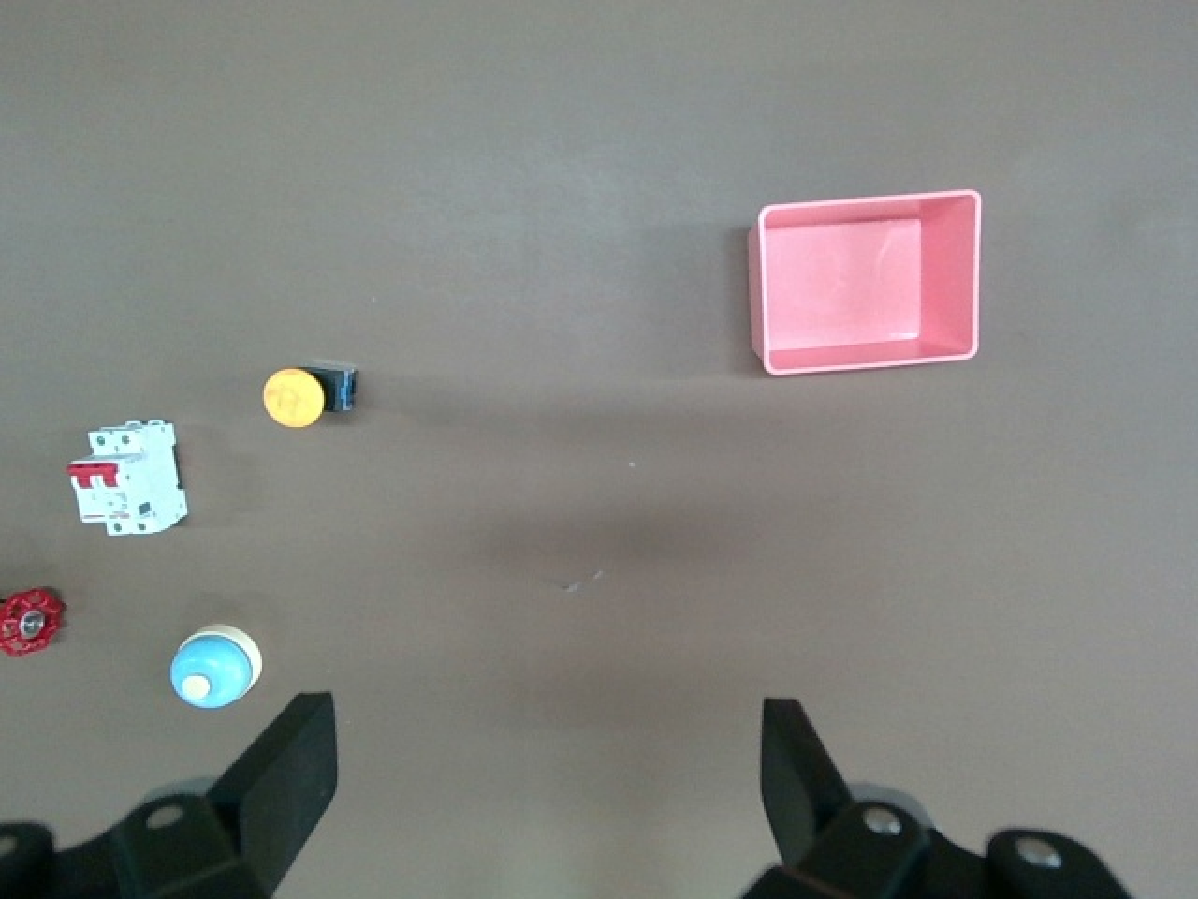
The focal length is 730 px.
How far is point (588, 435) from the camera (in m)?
0.56
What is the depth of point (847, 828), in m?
0.10
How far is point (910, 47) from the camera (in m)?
0.51
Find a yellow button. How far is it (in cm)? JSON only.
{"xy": [292, 394], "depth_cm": 47.0}
